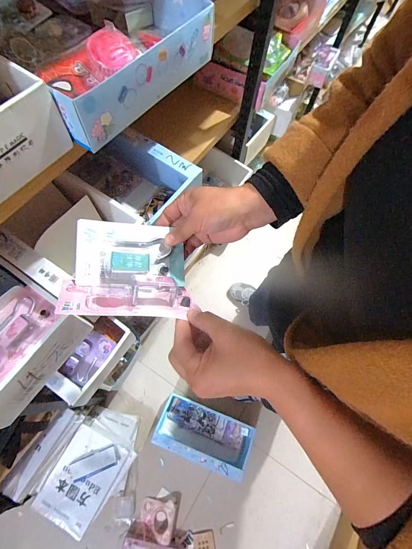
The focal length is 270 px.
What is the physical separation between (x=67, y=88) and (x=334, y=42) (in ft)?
4.51

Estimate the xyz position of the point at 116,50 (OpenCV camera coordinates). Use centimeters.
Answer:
(-10.8, -27.0, 32.6)

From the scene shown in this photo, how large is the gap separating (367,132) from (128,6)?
0.41 meters

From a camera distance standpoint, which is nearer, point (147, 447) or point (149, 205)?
point (149, 205)

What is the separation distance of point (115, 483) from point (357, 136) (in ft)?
3.60

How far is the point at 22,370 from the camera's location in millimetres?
374

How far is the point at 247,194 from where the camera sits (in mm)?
310

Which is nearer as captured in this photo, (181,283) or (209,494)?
(181,283)

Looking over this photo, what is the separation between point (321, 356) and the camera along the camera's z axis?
0.736ft

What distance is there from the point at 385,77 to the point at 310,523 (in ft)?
4.08

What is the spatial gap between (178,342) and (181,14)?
47.2 cm

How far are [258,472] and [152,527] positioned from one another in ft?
1.30

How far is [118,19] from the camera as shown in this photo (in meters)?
0.40

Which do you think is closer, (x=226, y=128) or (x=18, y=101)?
(x=18, y=101)

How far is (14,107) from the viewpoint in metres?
0.26

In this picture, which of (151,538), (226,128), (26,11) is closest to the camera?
(26,11)

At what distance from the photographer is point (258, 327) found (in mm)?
1177

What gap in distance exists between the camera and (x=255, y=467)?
39.50 inches

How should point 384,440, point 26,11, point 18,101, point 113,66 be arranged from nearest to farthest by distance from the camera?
point 384,440, point 18,101, point 113,66, point 26,11

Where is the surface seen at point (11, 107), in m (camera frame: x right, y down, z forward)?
(-0.186, -0.160, 0.259)

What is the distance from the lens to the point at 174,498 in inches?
36.54

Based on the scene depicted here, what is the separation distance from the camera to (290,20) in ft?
2.69

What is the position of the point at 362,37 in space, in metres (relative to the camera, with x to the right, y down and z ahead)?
(0.933, -1.418, 1.617)
